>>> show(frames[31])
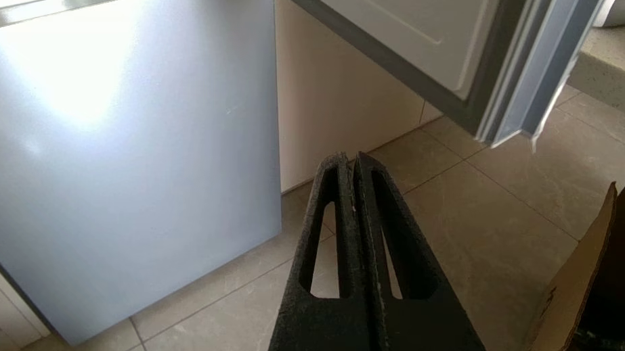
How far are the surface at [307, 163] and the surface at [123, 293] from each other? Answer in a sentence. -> In the real scene, the surface at [307, 163] and the surface at [123, 293] are separated by 60.1 centimeters, point to point.
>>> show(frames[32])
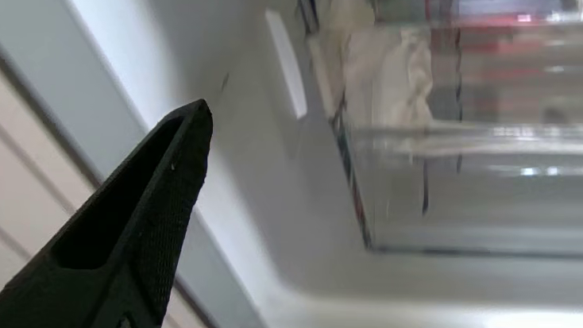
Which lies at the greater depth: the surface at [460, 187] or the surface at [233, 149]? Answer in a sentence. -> Checking the surface at [460, 187] against the surface at [233, 149], the farther from the camera turns out to be the surface at [460, 187].
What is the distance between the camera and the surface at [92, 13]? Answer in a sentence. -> The distance from the camera to the surface at [92, 13] comes out to 13.2 centimeters.
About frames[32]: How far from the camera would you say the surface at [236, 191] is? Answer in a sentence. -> The surface at [236, 191] appears at a camera distance of 19.3 centimeters.
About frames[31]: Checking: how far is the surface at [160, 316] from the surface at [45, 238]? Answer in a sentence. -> The surface at [45, 238] lies at a distance from the surface at [160, 316] of about 40.4 centimeters.
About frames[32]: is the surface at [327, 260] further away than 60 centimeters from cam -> no
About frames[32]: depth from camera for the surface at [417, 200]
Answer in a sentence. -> The surface at [417, 200] lies at roughly 23.2 centimeters from the camera.
